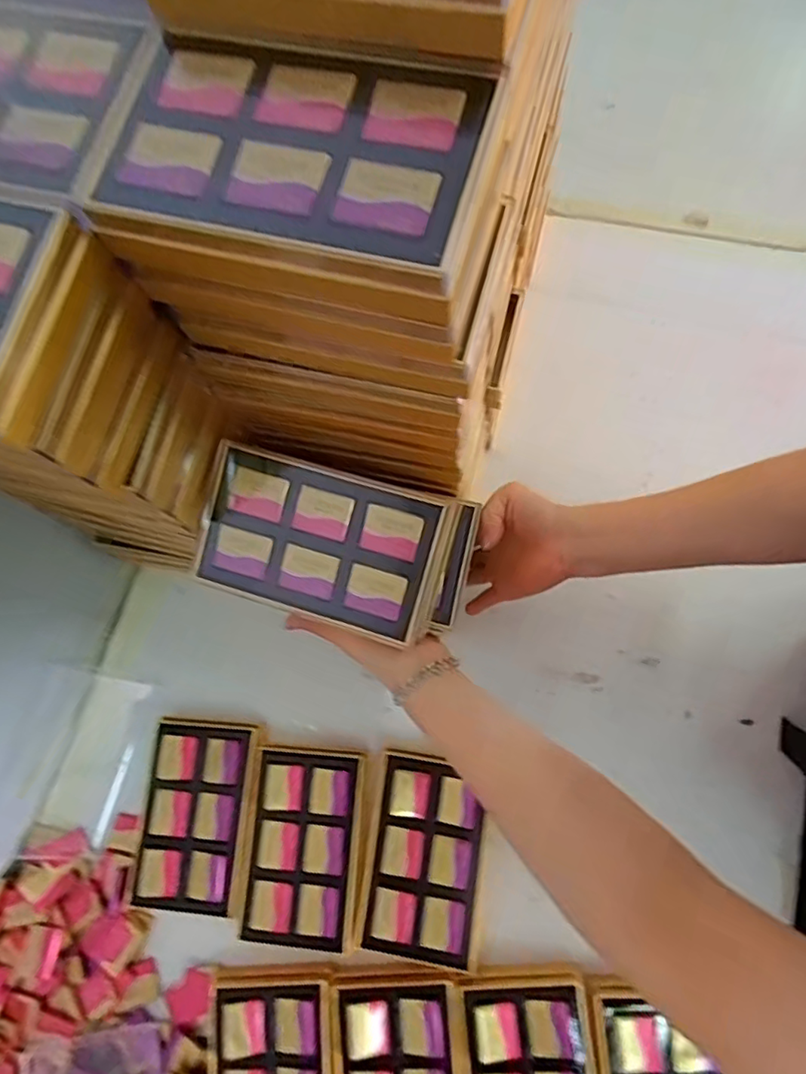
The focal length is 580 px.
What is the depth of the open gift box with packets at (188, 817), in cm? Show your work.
Opposite edges: (211, 719), (178, 912)
Actual size ≈ 18.6 cm
Size in the image = √((211 − 178)² + (912 − 719)²) = 196 px
Depth = focal length × actual size ÷ size in the image = 580 × 18.6 ÷ 196 = 55.0 cm
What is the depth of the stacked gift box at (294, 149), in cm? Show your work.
Opposite edges: (118, 133), (466, 184)
Actual size ≈ 15.5 cm
Size in the image = √((466 − 118)² + (184 − 133)²) = 352 px
Depth = focal length × actual size ÷ size in the image = 580 × 15.5 ÷ 352 = 25.5 cm
